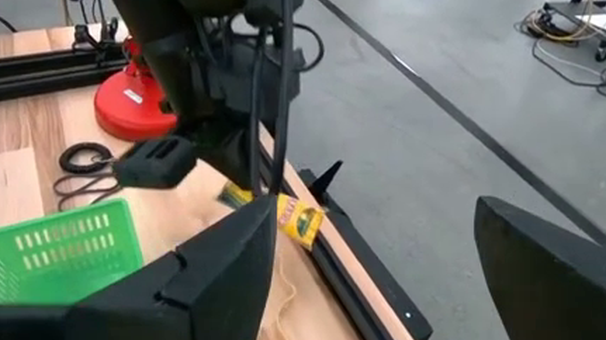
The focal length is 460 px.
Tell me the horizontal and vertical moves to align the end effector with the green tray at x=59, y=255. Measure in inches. left by 10.5; down by 7.8
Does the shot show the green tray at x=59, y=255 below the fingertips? Yes.
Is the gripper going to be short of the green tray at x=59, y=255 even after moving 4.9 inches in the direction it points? Yes.
